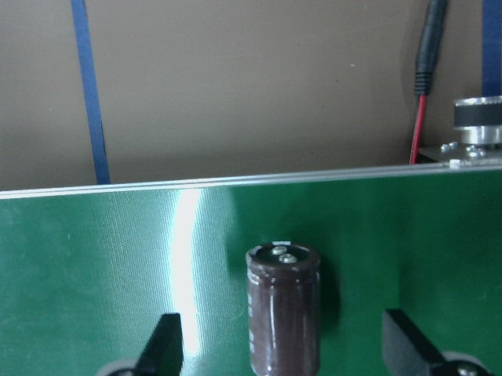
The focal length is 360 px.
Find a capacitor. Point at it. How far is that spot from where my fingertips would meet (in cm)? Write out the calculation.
Where the fingertips would meet: pixel (280, 321), depth ~ 16.0 cm
Capacitor: pixel (284, 313), depth ~ 14.8 cm
Ahead = object depth - fingertip depth = 14.8 - 16.0 = -1.2 cm
Right of the fingertips ~ 0.1 cm
Down from the fingertips ~ -0.8 cm
Distance = sqrt(ahead**2 + right**2 + down**2) = sqrt((-1.2)**2 + 0.1**2 + (-0.8)**2) = 1.4 cm
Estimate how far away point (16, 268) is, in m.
0.198
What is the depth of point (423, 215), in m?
0.157
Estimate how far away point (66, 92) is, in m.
0.246
